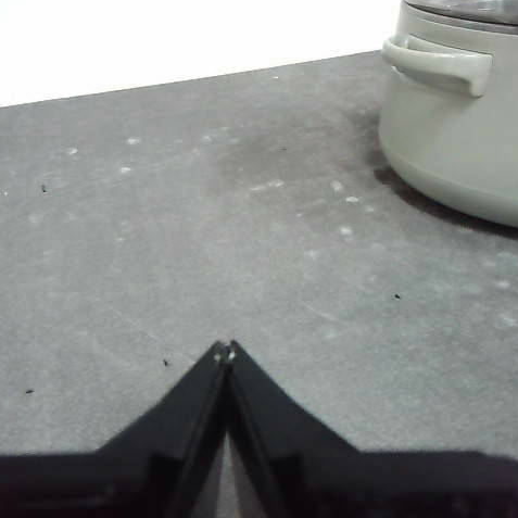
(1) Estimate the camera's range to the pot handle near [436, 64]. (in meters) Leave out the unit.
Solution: 0.291
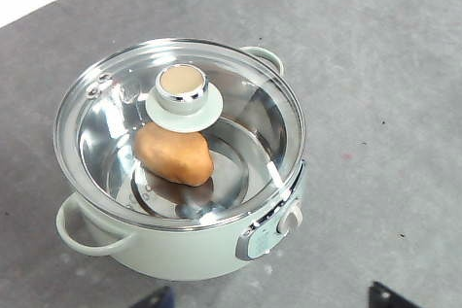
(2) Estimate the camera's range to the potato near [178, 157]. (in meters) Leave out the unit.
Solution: 0.474
